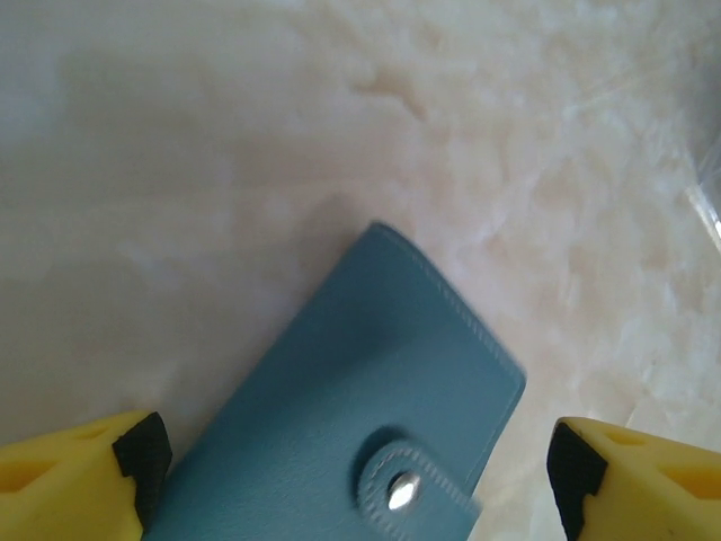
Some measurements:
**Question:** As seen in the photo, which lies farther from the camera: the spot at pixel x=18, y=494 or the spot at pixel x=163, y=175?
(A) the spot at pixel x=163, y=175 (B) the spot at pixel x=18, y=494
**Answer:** A

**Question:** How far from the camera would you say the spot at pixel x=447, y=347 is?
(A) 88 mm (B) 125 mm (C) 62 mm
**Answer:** B

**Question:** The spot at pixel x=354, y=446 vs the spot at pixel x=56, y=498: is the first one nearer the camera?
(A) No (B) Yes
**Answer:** A

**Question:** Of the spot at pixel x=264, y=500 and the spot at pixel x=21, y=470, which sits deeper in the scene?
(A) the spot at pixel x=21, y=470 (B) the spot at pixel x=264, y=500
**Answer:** B

